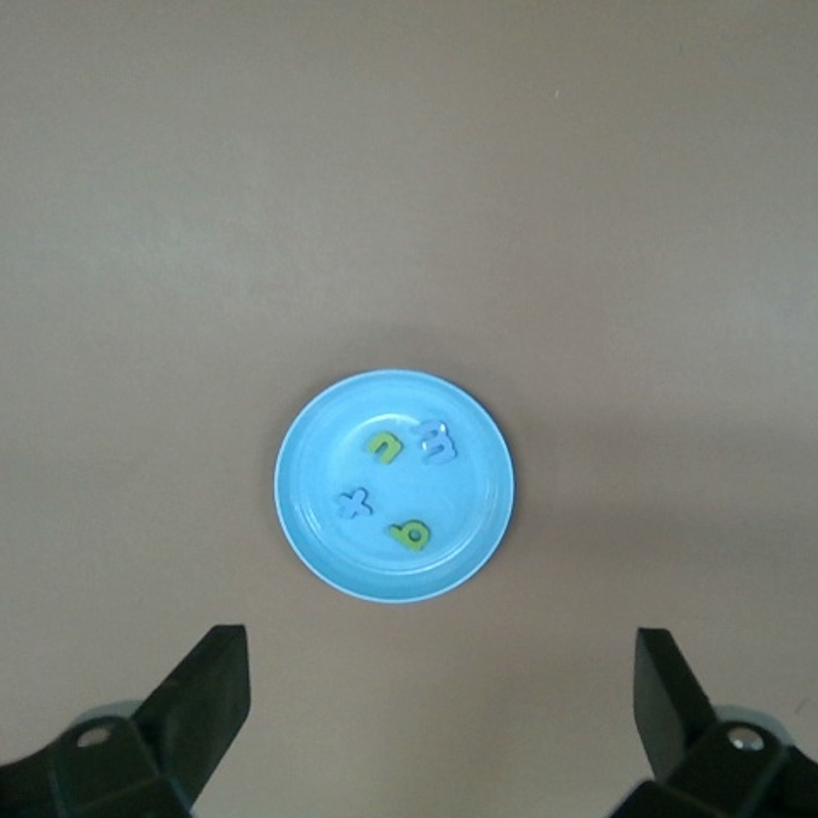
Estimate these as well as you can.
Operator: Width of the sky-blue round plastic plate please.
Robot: ~19.9 centimeters
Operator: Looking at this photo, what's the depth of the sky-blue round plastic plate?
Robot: ~57.4 centimeters
